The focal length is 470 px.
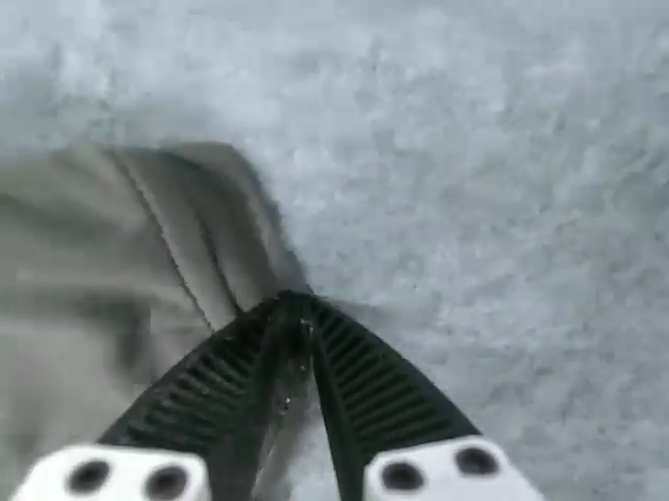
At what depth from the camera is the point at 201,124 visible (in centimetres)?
9.9

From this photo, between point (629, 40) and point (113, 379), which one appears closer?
point (629, 40)

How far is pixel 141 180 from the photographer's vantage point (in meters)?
0.101

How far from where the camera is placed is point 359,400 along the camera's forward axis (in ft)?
0.304

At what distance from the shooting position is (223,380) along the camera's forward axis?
95 mm

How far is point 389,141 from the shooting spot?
9.8cm

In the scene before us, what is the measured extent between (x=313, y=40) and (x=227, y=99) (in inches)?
0.82

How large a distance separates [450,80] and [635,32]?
1.32 inches

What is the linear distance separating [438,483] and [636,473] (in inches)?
4.14

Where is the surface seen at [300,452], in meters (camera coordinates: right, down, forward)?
(-0.008, 0.062, 0.142)

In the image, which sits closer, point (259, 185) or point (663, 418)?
point (259, 185)

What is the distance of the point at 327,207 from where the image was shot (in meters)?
0.105

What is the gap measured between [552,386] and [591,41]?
0.084 metres

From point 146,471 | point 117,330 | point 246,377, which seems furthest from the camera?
point 117,330

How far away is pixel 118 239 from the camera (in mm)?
109

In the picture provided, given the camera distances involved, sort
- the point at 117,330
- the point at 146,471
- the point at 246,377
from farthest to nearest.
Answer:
1. the point at 117,330
2. the point at 246,377
3. the point at 146,471

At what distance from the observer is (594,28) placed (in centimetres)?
8.6

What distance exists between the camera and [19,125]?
0.333ft

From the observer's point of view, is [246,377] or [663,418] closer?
[246,377]

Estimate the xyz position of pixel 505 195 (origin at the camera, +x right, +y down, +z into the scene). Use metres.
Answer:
(0.038, -0.010, 0.102)

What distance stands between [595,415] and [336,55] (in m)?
0.115

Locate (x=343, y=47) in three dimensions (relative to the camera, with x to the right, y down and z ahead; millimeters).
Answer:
(3, -37, 90)

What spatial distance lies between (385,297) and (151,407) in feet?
0.186
